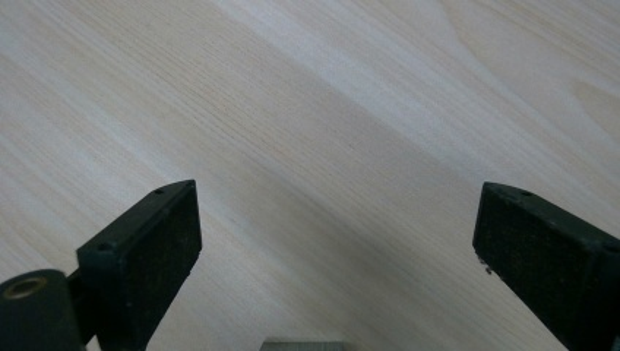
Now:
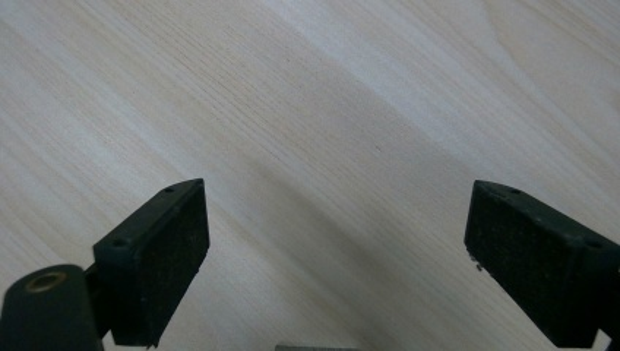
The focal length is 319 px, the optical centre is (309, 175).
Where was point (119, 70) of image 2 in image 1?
[106, 90]
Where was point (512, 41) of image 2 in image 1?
[472, 38]
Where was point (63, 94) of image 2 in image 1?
[55, 114]
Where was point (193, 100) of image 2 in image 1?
[176, 112]
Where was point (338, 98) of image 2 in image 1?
[311, 102]
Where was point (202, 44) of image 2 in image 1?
[182, 60]
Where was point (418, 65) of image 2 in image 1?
[385, 66]
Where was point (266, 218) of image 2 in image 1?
[249, 219]
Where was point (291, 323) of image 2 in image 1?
[277, 320]
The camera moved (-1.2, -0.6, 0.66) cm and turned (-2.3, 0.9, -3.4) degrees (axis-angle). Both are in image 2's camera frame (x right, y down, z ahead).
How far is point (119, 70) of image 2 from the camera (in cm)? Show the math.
Match in image 1: (106, 90)
Lens distortion: small
Without the rotation = (106, 90) rotated by (2.3, -0.9, 3.4) degrees = (102, 63)
Disparity in x = 102 − 119 = -17 px
Pixels from centre = 102 − 309 = -207 px
Depth = (focal length × move right − pixels from centre × move ahead) / disparity = (319 × (-1.2) − (-207) × 0.66) / (-17) = (-382.8 − (-136.62)) / (-17) = -246.18 / (-17) = 14.5 cm
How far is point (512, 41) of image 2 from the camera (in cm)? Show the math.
Match in image 1: (472, 38)
Lens distortion: small
Without the rotation = (472, 38) rotated by (2.3, -0.9, 3.4) degrees = (477, 34)
Disparity in x = 477 − 512 = -35 px
Pixels from centre = 477 − 309 = 168 px
Depth = (focal length × move right − pixels from centre × move ahead) / disparity = (319 × (-1.2) − 168 × 0.66) / (-35) = (-382.8 − 110.88) / (-35) = -493.68 / (-35) = 14.1 cm
